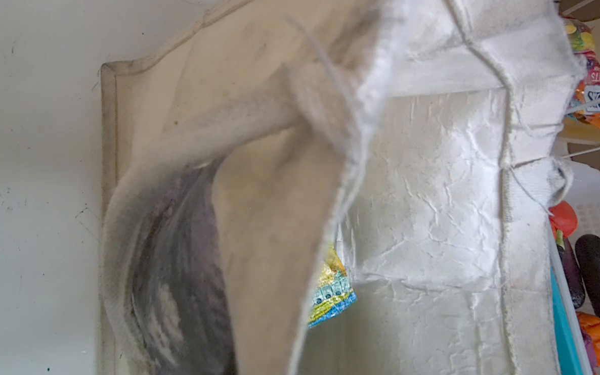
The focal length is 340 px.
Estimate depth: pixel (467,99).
Around 0.225m.
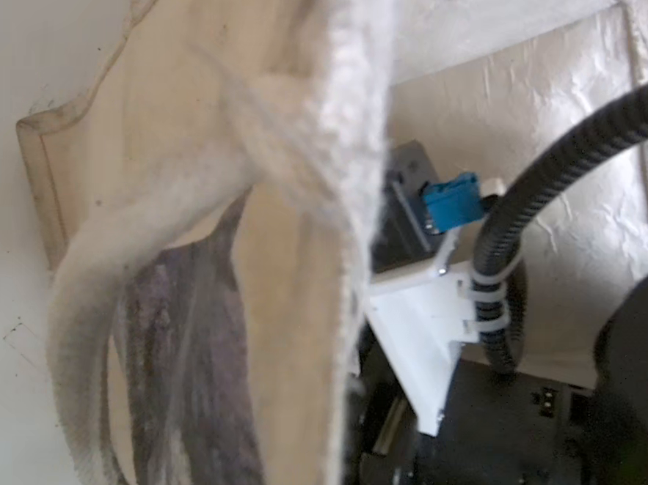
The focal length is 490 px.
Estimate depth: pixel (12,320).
Around 0.277m.
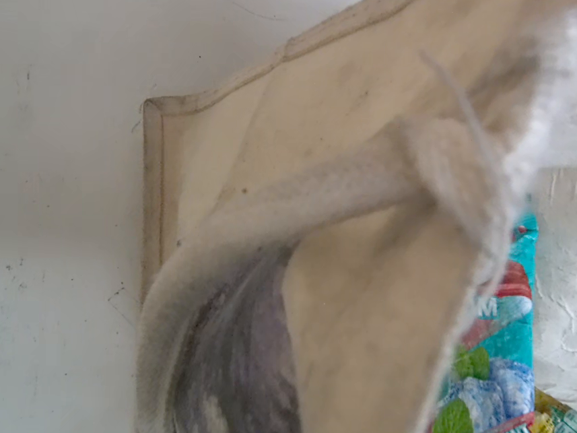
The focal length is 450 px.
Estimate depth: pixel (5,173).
Around 0.309m.
